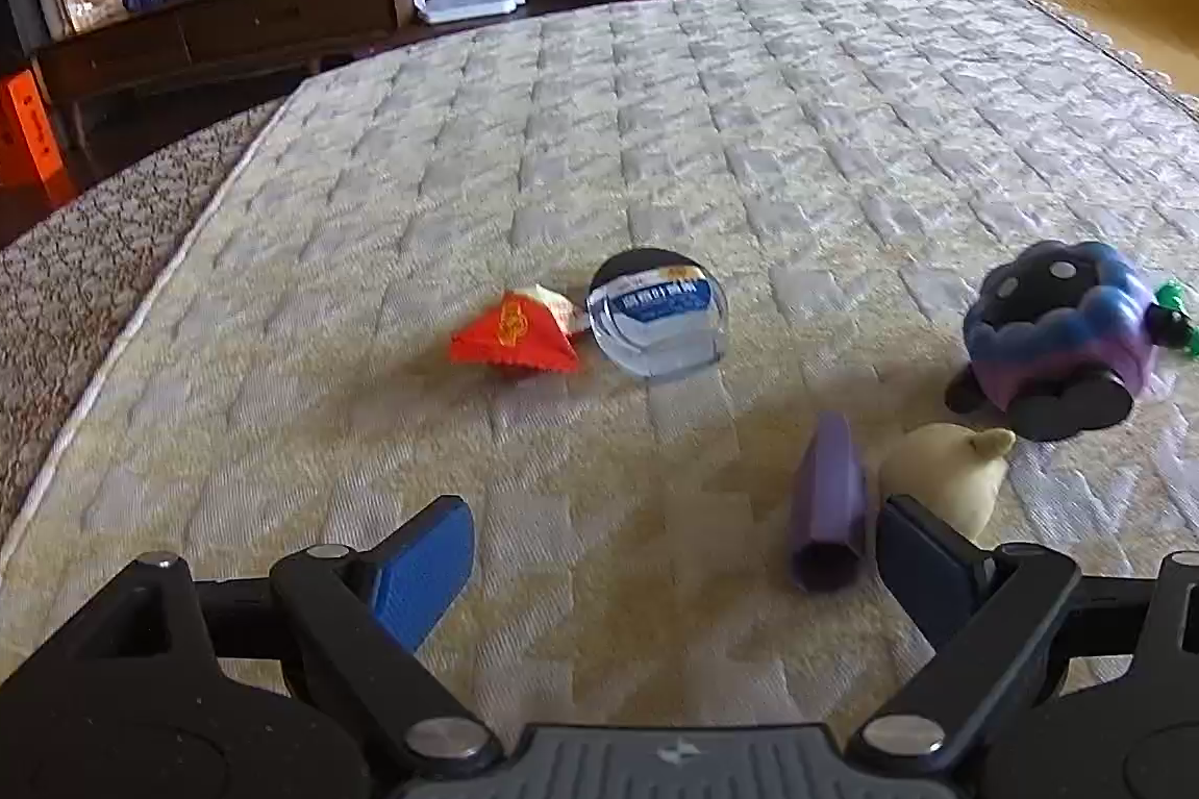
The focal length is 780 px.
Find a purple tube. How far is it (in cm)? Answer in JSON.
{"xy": [826, 513], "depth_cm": 15.4}
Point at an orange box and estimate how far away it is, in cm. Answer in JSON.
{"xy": [21, 151], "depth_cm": 151.3}
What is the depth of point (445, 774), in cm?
5.5
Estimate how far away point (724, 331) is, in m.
0.225
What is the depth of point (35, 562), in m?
0.163
